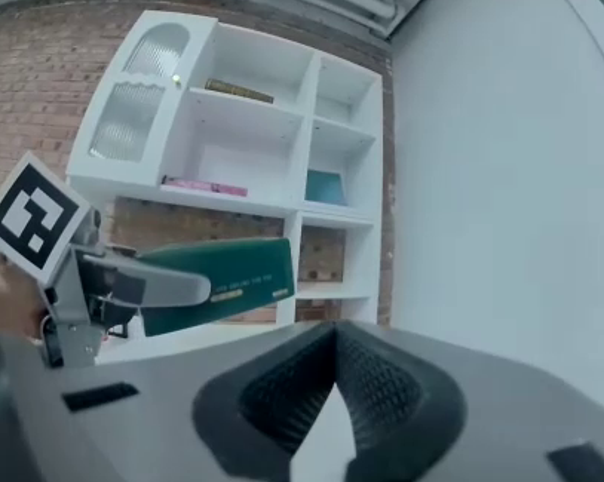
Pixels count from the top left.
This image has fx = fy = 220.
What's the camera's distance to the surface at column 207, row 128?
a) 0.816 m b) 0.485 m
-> a)
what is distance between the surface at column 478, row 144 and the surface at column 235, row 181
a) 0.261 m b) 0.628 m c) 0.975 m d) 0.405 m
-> c)
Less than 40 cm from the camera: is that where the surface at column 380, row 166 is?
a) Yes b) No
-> b)
